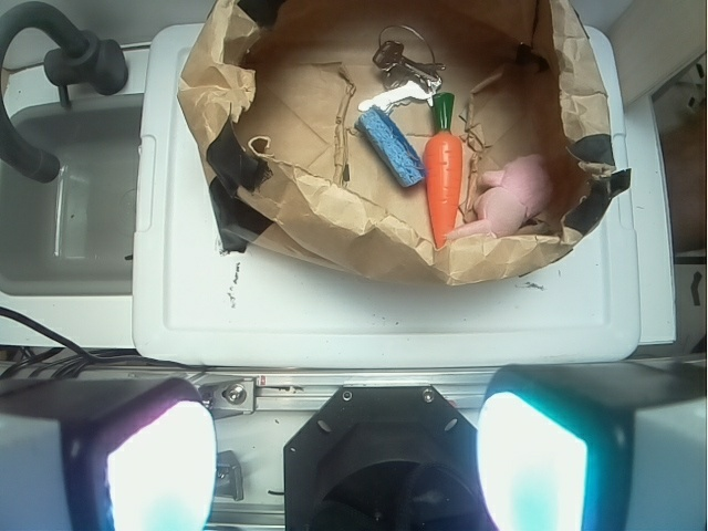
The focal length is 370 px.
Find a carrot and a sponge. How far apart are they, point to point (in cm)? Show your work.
Carrot: pixel (444, 177), depth: about 28.5 cm
Sponge: pixel (392, 147), depth: about 28.3 cm
Offset across the image: about 4.7 cm
Depth offset = 28.5 - 28.3 = 0.2 cm
Straight-line distance = sqrt(offset across the image^2 + depth offset^2) = sqrt(4.7^2 + 0.2^2) = 4.7 cm
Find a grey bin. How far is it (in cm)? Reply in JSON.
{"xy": [65, 210], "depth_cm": 33.0}
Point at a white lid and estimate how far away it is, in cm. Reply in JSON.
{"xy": [375, 310], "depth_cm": 29.6}
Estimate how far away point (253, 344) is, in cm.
29.5
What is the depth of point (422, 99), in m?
0.306
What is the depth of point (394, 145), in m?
0.283
